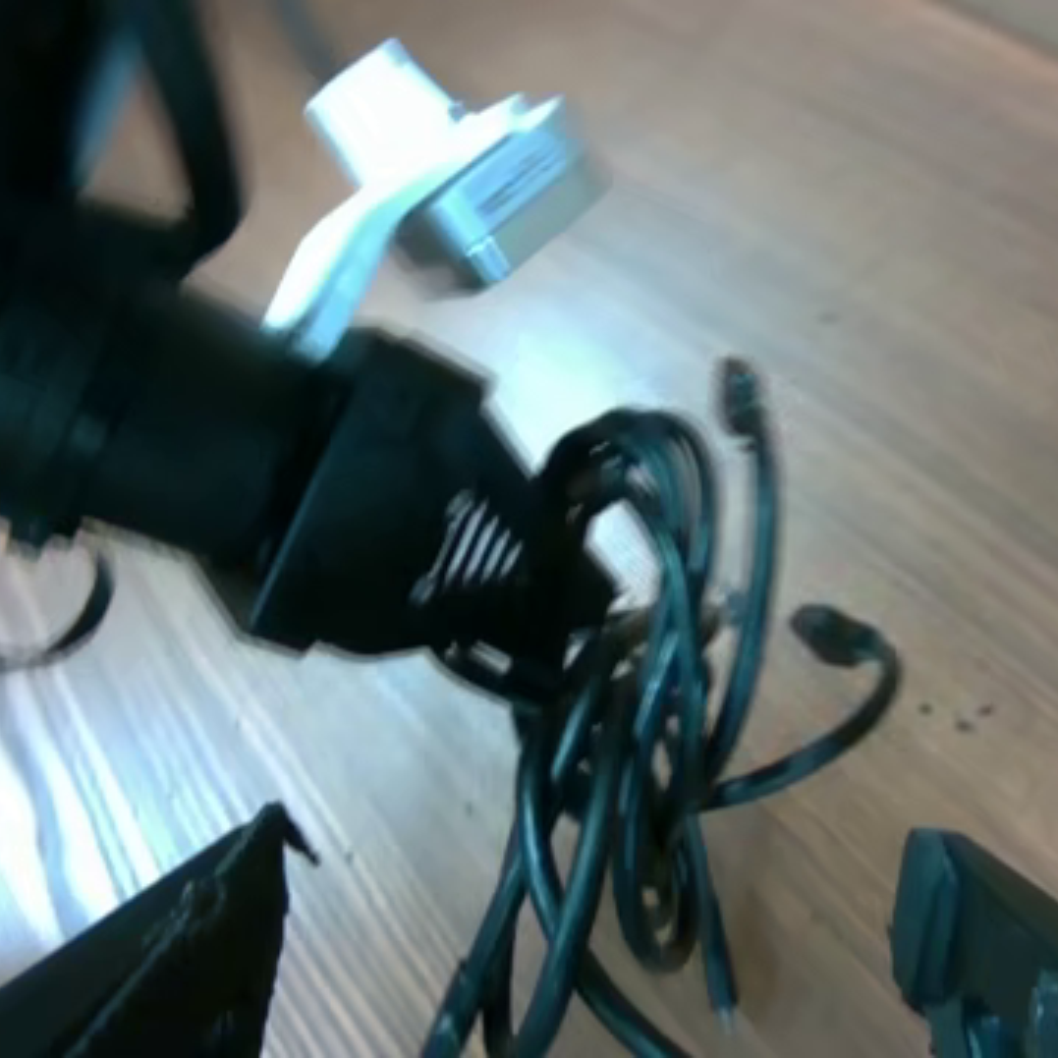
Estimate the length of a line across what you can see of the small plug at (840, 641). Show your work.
Physical size: about 3.6 cm
Edges: (791, 616), (870, 656)
Apparent size = sqrt((870 - 791)^2 + (656 - 616)^2) = 89 px
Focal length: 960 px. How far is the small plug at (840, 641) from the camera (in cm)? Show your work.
Depth = focal length * physical size / apparent size = 960 * 3.6 / 89 = 38.8 cm
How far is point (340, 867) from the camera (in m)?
0.40
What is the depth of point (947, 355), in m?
0.44
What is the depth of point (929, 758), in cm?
37.0
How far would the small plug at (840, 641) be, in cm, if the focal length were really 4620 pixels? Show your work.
Depth = focal length * physical size / apparent size = 4620 * 3.6 / 89 = 186.9 cm
